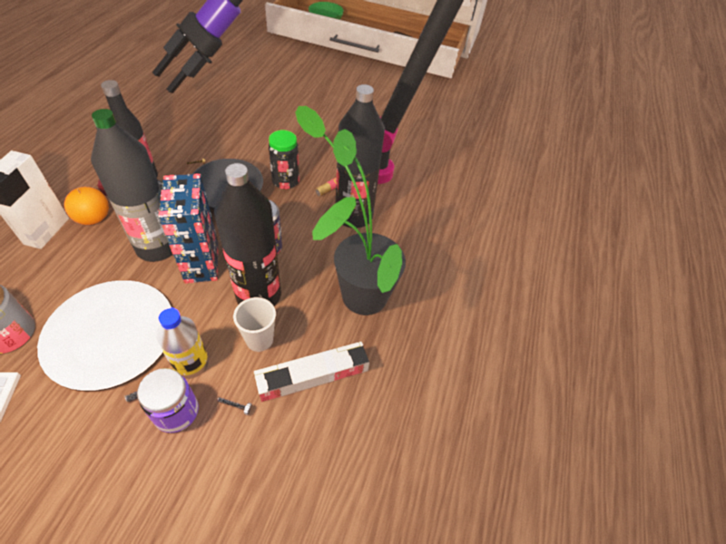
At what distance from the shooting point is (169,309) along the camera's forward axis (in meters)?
0.695

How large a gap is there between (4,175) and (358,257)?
2.102ft

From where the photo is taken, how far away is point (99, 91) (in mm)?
1271

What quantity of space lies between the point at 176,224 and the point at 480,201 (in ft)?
2.271

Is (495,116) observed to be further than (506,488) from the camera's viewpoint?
Yes

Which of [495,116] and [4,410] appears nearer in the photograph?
[4,410]

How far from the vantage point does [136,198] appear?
0.804 metres

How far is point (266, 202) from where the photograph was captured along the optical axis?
28.26 inches

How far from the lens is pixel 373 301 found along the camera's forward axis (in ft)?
2.761

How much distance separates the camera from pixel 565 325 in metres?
0.919

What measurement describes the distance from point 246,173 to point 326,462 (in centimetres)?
45.8

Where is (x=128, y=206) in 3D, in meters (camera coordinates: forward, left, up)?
(0.812, 0.411, 0.115)

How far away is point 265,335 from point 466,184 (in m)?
0.647

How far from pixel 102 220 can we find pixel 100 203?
0.055m

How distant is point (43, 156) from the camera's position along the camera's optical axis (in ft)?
3.600

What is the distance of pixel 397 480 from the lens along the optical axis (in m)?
0.718

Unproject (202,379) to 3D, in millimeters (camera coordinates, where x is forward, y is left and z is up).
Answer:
(794, 274, -184)

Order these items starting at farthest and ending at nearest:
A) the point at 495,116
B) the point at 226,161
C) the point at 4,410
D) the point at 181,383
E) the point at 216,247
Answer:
1. the point at 495,116
2. the point at 226,161
3. the point at 216,247
4. the point at 4,410
5. the point at 181,383

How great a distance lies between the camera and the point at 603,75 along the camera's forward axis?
153.7 centimetres

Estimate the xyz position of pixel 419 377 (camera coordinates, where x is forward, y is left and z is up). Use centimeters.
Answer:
(82.7, -10.1, -18.9)

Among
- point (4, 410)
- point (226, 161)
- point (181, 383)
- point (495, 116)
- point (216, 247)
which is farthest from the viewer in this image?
point (495, 116)

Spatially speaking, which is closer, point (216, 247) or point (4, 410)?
point (4, 410)

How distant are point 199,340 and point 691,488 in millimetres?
829
